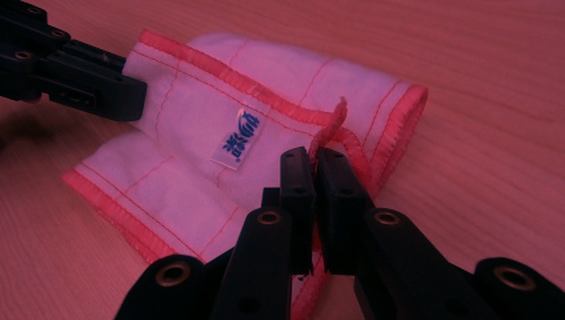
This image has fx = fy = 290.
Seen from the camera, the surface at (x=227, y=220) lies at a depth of 0.11 meters.
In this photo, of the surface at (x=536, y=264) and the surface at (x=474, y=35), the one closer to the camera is the surface at (x=536, y=264).
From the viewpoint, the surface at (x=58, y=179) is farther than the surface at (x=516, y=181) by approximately 0.04 meters.
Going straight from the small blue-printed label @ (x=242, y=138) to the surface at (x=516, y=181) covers 0.12 meters.
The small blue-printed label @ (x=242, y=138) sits 0.11 meters from the camera.
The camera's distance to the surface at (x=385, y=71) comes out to 0.17 meters.
